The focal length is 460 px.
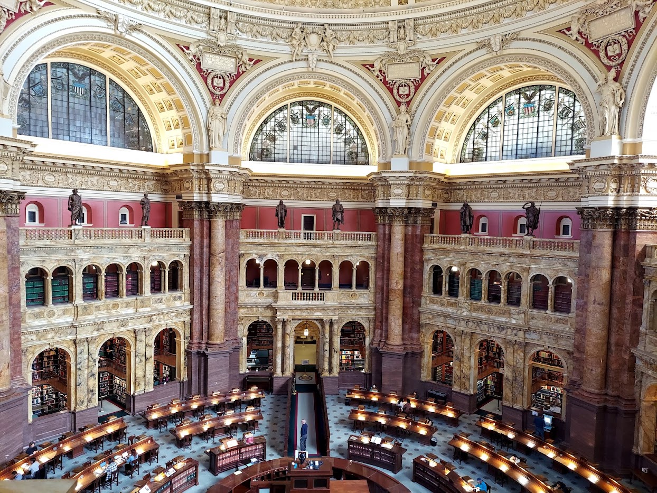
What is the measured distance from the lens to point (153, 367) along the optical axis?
27953 millimetres

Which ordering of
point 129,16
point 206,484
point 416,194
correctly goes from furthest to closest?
1. point 416,194
2. point 129,16
3. point 206,484

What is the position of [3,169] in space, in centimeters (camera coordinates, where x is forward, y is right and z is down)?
(1967, -1382, -326)

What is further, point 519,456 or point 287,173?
point 287,173

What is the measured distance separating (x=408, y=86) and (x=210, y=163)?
42.2 feet

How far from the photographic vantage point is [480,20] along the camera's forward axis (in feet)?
84.2

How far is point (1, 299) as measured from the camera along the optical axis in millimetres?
20047

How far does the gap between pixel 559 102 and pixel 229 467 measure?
26.7 meters

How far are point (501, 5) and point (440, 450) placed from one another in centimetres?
2343

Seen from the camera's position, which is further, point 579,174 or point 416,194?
point 416,194

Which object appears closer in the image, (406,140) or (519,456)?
(519,456)

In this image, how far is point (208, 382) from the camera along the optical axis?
92.5 ft

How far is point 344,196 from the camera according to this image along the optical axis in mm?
32500

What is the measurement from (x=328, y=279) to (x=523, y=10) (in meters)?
19.8

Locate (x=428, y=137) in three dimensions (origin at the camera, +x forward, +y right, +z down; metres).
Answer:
(28.81, 6.23, -6.81)

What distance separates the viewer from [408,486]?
2009 cm

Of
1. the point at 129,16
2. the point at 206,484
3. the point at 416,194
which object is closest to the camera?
the point at 206,484

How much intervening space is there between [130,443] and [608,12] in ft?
95.8

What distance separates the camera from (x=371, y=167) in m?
32.9

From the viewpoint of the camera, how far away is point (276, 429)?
2506cm

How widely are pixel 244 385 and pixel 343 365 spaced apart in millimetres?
6634

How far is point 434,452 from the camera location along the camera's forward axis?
75.3 ft

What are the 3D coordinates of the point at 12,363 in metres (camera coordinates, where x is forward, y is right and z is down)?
(20.86, -14.23, 5.26)
